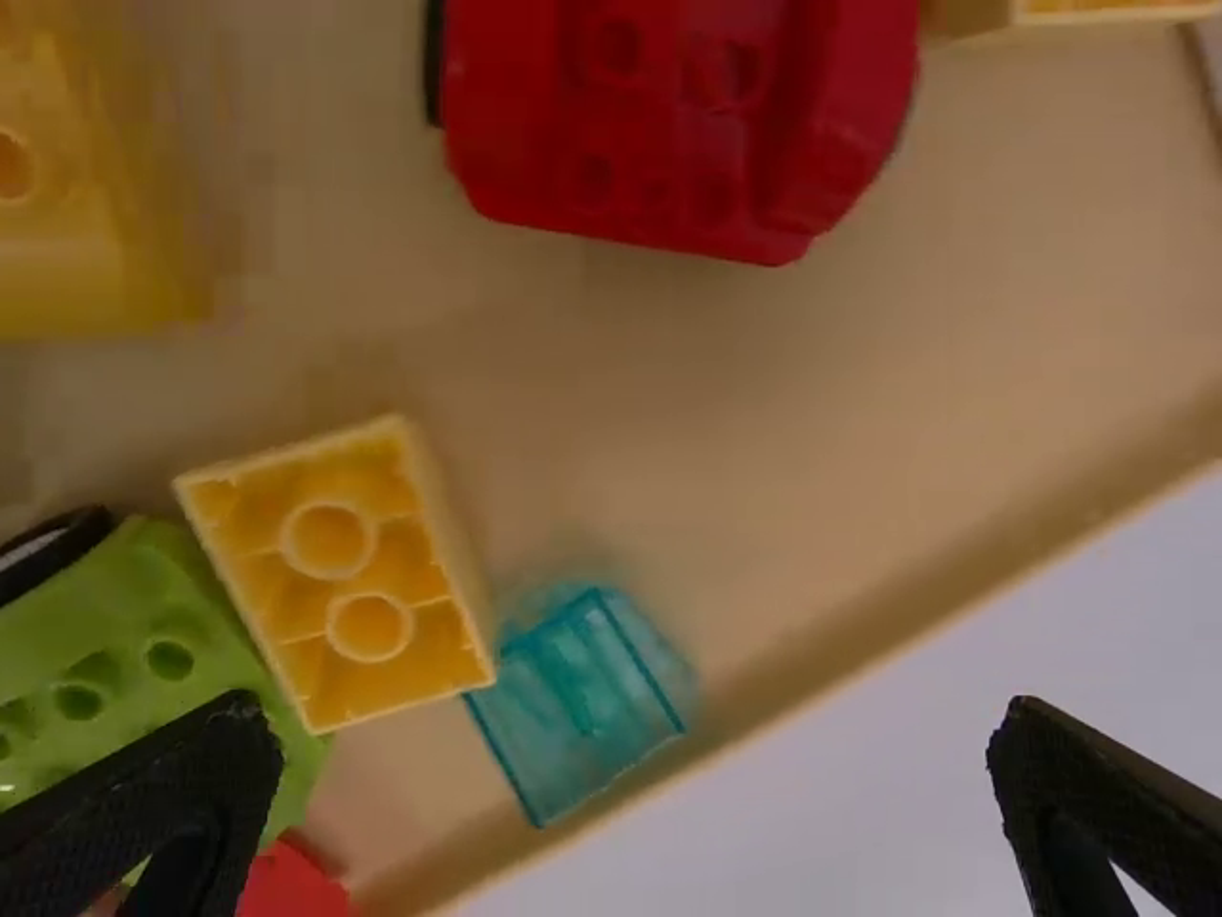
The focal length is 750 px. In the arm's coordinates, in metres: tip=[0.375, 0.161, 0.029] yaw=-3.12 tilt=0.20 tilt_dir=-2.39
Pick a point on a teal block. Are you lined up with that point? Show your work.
Teal block: at (581, 702)
Spot straight below the gripper: (596, 589)
Offset right in the picture: about -0.003 m
Offset up in the picture: about -0.020 m
Picture right, in the arm's axes = (cos(yaw), sin(yaw)) = (cos(-3.12), sin(-3.12)) = (-1.000, -0.022)
Picture up, in the arm's axes = (-sin(yaw), cos(yaw)) = (0.022, -1.000)
Move = offset right * picture right + offset up * picture up = -0.003 * (-1.000, -0.022) + (-0.020) * (0.022, -1.000) = (0.003, 0.020) m
New position = tip + move = (0.375, 0.161) + (0.003, 0.020) = (0.378, 0.181) m
Distance to move = sqrt(0.003^2 + 0.020^2) = 0.02022 m
Lined up (within 0.02 m)? 0.02022 >= 0.02, so no
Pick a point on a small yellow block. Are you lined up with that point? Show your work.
Small yellow block: at (335, 562)
Spot straight below the gripper: (596, 589)
Offset right in the picture: about -0.041 m
Offset up in the picture: about 0.013 m
Picture right, in the arm's axes = (cos(yaw), sin(yaw)) = (cos(-3.12), sin(-3.12)) = (-1.000, -0.022)
Picture up, in the arm's axes = (-sin(yaw), cos(yaw)) = (0.022, -1.000)
Move = offset right * picture right + offset up * picture up = -0.041 * (-1.000, -0.022) + 0.013 * (0.022, -1.000) = (0.041, -0.012) m
New position = tip + move = (0.375, 0.161) + (0.041, -0.012) = (0.416, 0.149) m
Distance to move = sqrt(0.041^2 + (-0.012)^2) = 0.043 m
Lined up (within 0.02 m)? 0.043 >= 0.02, so no
